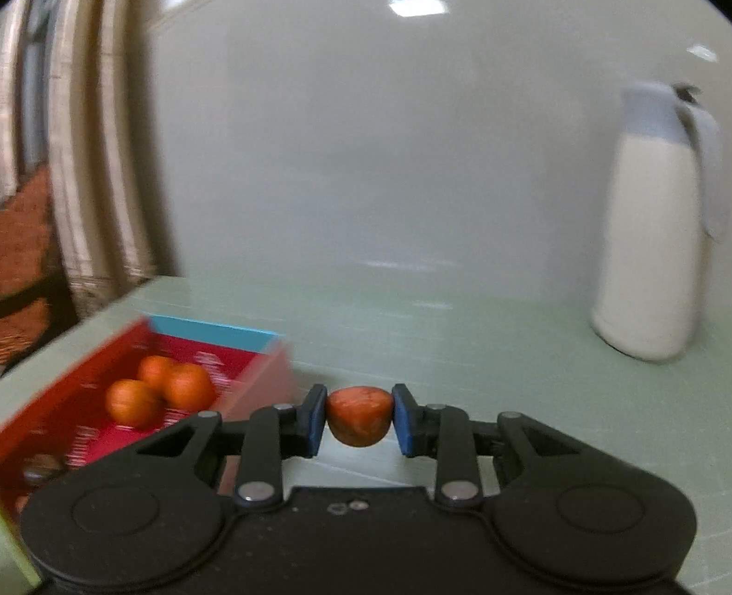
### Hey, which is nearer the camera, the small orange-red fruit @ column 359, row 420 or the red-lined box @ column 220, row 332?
small orange-red fruit

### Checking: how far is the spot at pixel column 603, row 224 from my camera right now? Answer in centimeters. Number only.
34.2

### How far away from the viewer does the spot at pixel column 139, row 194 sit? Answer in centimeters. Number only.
57.0

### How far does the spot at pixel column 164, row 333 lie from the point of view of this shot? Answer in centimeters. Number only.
29.8

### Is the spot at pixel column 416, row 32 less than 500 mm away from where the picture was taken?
yes

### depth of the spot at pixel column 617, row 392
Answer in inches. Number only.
9.0

